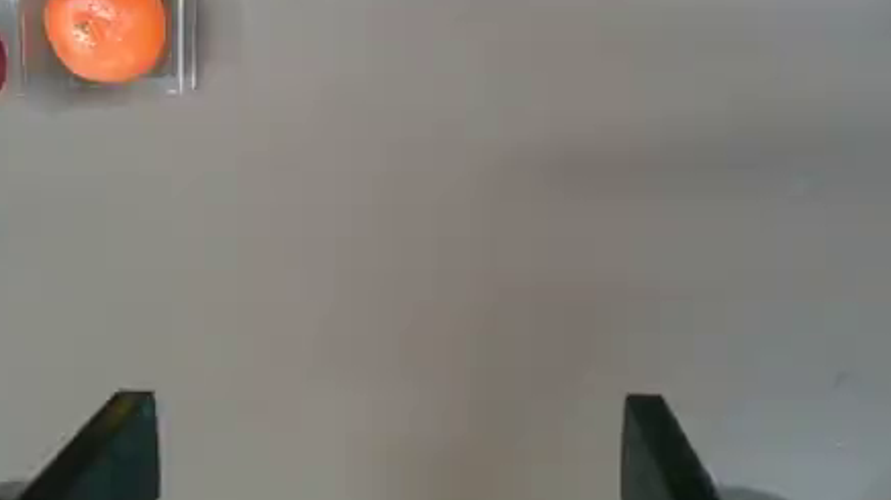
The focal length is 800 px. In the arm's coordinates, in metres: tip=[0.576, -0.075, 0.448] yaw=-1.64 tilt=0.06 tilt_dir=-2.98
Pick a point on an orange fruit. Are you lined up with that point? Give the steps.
Orange fruit: pixel (103, 21)
Where the gripper would land: (427, 110)
Error right in the image ~ -0.201 m
Error up in the image ~ 0.069 m
Image right, in the arm's axes = (cos(yaw), sin(yaw)) = (cos(-1.64), sin(-1.64)) = (-0.069, -0.998)
Image up, in the arm's axes = (-sin(yaw), cos(yaw)) = (0.998, -0.069)
Move = error right * image right + error up * image up = -0.201 * (-0.069, -0.998) + 0.069 * (0.998, -0.069) = (0.083, 0.196) m
Goal = tip + move = (0.576, -0.075) + (0.083, 0.196) = (0.659, 0.121) m
Length of the move = sqrt(0.083**2 + 0.196**2) = 0.213 m
Lined up (within 0.02 m)? 0.213 >= 0.02, so no
